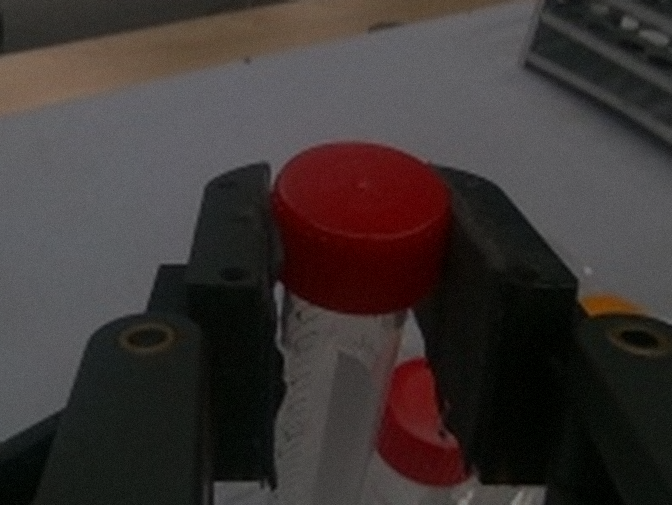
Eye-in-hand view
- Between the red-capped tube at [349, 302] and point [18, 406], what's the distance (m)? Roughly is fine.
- 0.20 m
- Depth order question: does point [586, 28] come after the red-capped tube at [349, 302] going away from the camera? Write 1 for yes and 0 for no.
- 1
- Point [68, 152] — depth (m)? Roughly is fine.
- 0.37 m
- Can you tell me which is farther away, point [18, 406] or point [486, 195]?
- Point [18, 406]
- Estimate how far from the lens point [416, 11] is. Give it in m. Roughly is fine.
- 0.60 m
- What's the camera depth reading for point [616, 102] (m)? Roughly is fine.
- 0.46 m
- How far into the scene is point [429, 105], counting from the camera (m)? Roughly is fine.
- 0.45 m
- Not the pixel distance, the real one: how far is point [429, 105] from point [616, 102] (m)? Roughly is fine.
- 0.11 m
